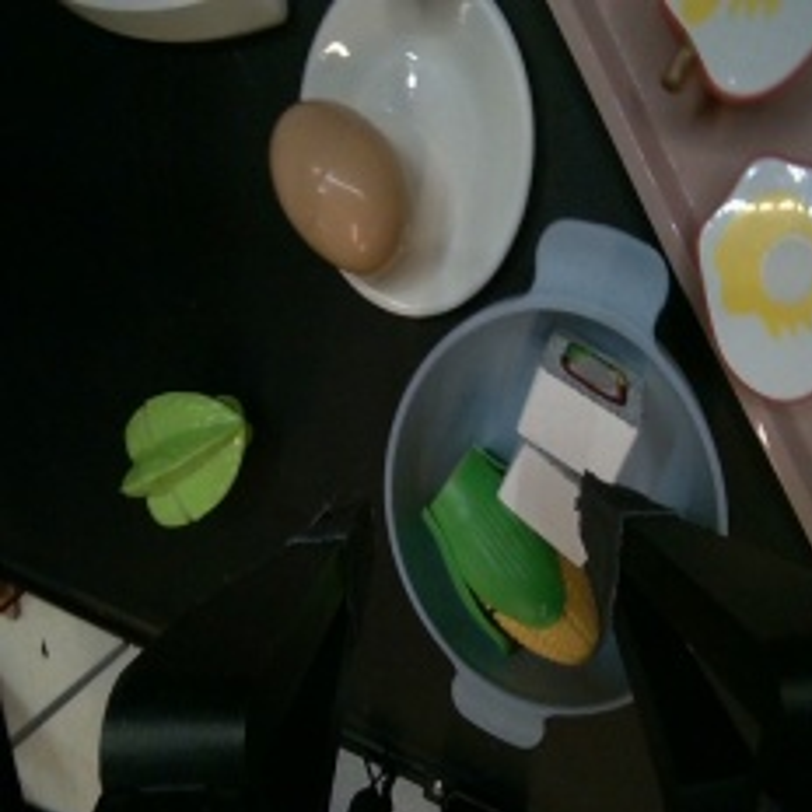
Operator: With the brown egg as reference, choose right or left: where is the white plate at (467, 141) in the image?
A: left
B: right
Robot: B
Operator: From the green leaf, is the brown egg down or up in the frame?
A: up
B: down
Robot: A
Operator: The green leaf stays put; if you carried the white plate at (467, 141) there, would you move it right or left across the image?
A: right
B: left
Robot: B
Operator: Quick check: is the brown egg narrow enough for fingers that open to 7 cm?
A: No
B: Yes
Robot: B
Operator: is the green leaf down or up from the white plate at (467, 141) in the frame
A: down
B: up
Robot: A
